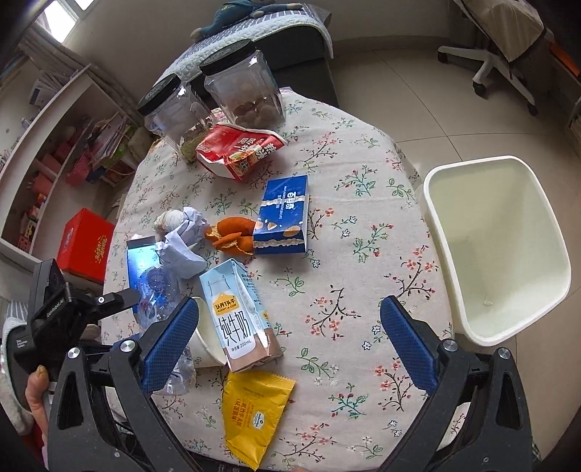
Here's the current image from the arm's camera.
more distant: the point at (449, 265) or the point at (117, 280): The point at (117, 280)
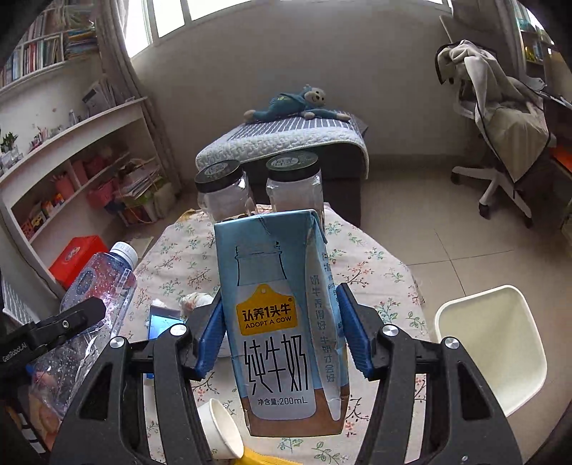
more distant: the point at (167, 113) or the point at (418, 201): The point at (167, 113)
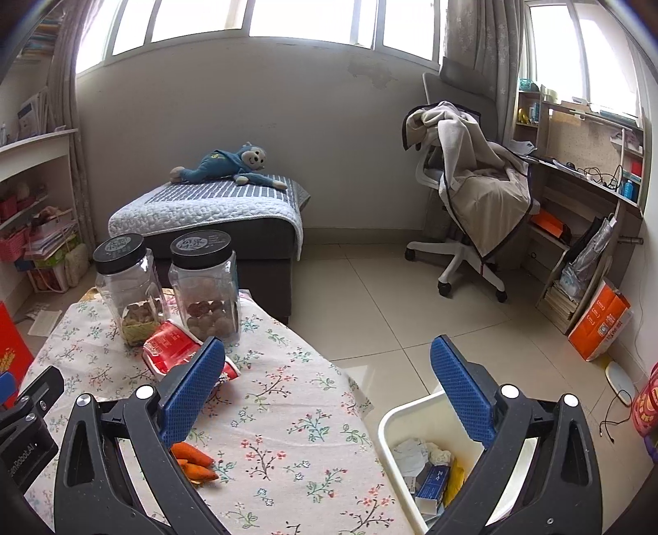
more distant: the point at (350, 194) or the point at (197, 103): The point at (350, 194)
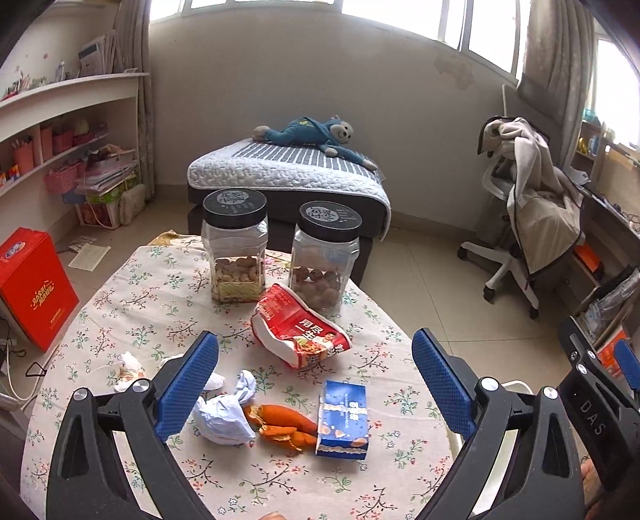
more distant: the point at (205, 438) or the point at (303, 114): The point at (303, 114)
